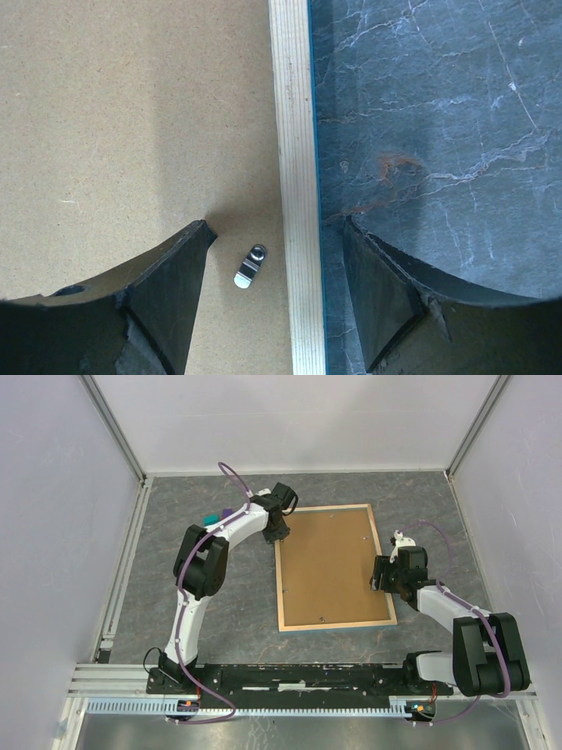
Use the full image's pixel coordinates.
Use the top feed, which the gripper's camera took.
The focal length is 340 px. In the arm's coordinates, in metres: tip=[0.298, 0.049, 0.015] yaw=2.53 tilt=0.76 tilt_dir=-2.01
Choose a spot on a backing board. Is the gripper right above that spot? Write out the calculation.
Backing board: at (105, 102)
Where the gripper would land: (274, 226)
Gap right in the image ≈ -0.076 m
Gap up in the image ≈ 0.055 m
Image right, in the arm's axes = (cos(yaw), sin(yaw)) = (cos(2.53), sin(2.53)) = (-0.819, 0.574)
Image up, in the arm's axes = (-sin(yaw), cos(yaw)) = (-0.574, -0.819)
Move = gap right × image right + gap up × image up = -0.076 × (-0.819, 0.574) + 0.055 × (-0.574, -0.819) = (0.031, -0.089) m
Goal = tip + move = (0.298, 0.049) + (0.031, -0.089) = (0.329, -0.040) m
Length of the move = √(0.031² + (-0.089)²) = 0.094 m
Lined up (within 0.02 m)? 0.094 ≥ 0.02, so no
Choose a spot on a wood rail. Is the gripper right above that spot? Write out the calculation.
Wood rail: at (292, 117)
Where the gripper would land: (274, 226)
Gap right in the image ≈ 0.010 m
Gap up in the image ≈ 0.047 m
Image right, in the arm's axes = (cos(yaw), sin(yaw)) = (cos(2.53), sin(2.53)) = (-0.819, 0.574)
Image up, in the arm's axes = (-sin(yaw), cos(yaw)) = (-0.574, -0.819)
Move = gap right × image right + gap up × image up = 0.010 × (-0.819, 0.574) + 0.047 × (-0.574, -0.819) = (-0.035, -0.033) m
Goal = tip + move = (0.298, 0.049) + (-0.035, -0.033) = (0.263, 0.016) m
Length of the move = √((-0.035)² + (-0.033)²) = 0.048 m
Lined up (within 0.02 m)? 0.048 ≥ 0.02, so no
